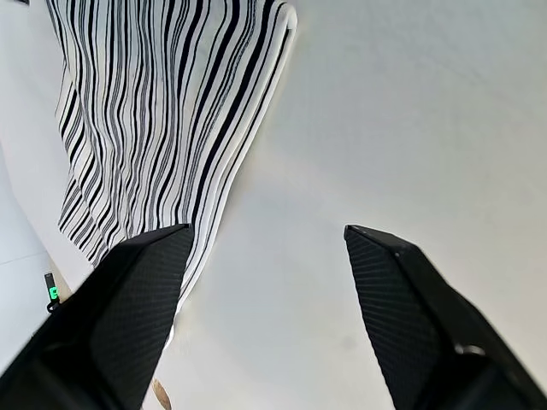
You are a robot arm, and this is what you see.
What distance separates the spot at (154,128) from pixel (141,23)? (in metres)

approx 0.069 meters

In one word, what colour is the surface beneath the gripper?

White

How far away from the viewer does the spot at (154,128) sit? (in metres)

The depth is 0.199 meters.

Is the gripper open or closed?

The gripper is open.

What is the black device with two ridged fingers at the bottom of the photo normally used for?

It is used for gripping and picking up objects.

